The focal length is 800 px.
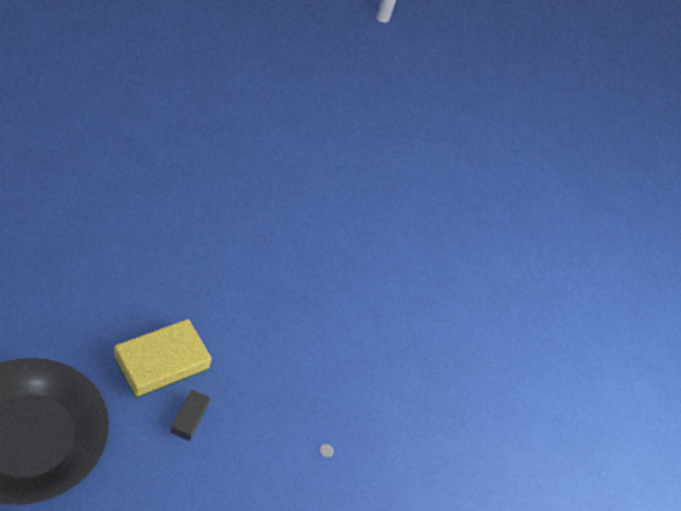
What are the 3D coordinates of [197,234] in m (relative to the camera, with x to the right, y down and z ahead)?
(-0.224, -0.033, 1.244)

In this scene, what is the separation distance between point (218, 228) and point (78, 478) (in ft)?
1.532

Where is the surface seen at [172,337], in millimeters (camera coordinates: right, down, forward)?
(-230, 111, 1081)

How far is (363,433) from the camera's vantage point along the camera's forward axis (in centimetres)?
109.3

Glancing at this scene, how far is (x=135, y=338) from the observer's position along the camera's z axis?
1066mm

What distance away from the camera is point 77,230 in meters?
1.195

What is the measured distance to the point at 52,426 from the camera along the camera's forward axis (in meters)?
0.987

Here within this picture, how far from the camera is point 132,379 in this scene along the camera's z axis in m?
1.027

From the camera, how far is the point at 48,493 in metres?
0.916

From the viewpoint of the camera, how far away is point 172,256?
1206mm

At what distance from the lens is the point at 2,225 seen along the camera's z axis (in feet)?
3.827
